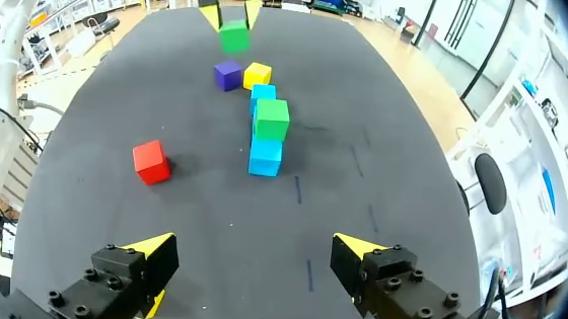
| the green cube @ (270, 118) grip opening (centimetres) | 3.1 |
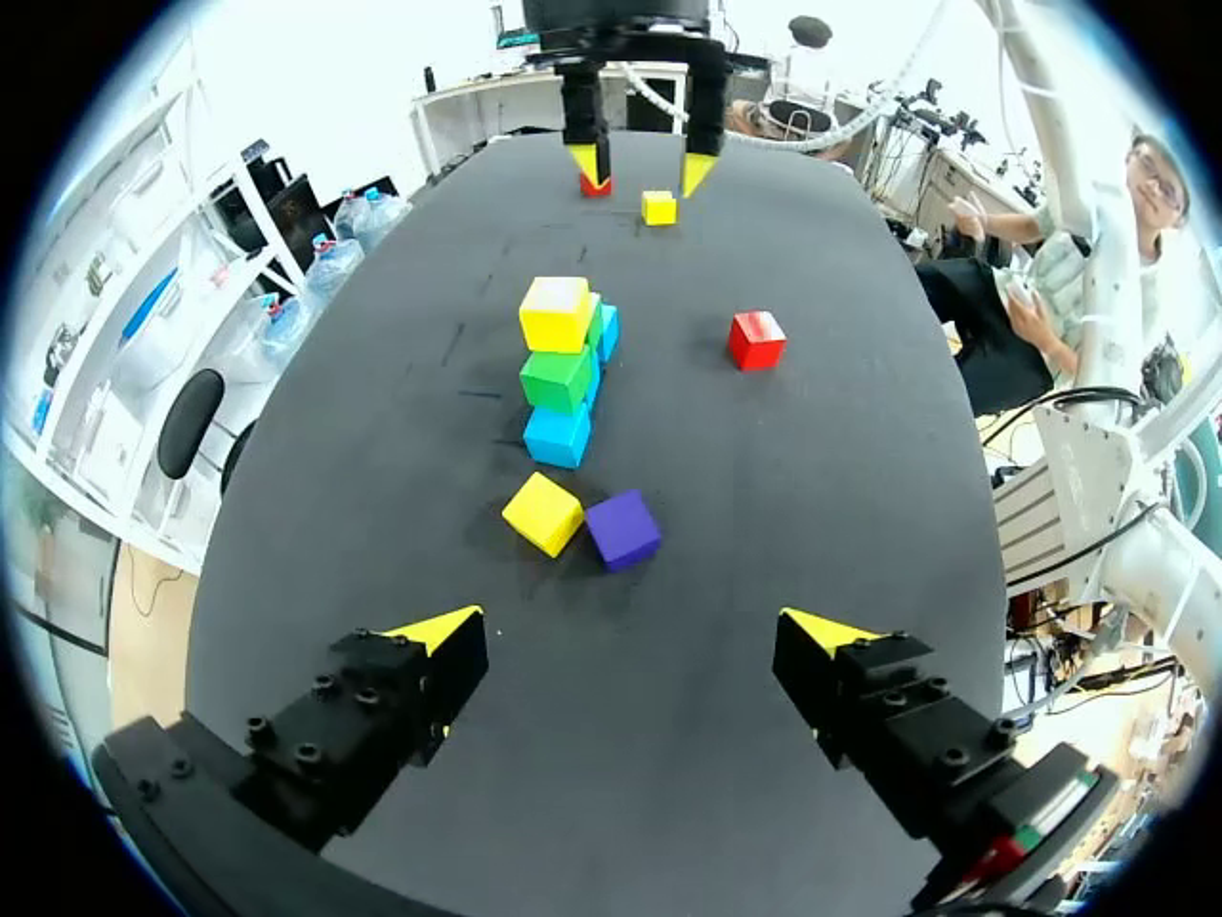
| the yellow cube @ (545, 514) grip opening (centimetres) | 3.6 |
